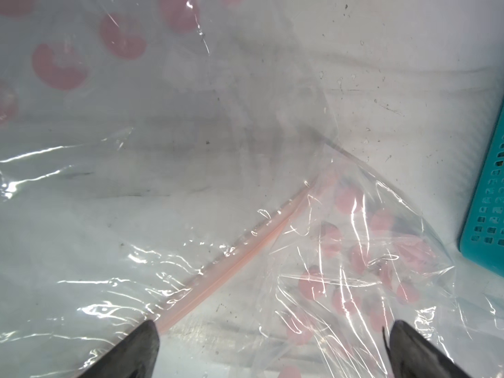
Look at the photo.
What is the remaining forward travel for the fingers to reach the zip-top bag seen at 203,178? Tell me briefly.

About 95 mm.

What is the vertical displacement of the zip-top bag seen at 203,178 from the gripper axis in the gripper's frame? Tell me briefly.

Around 28 mm up, I think.

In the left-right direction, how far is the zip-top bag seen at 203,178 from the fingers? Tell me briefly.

Probably 55 mm left.

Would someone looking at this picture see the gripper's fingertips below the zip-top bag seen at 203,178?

Yes.

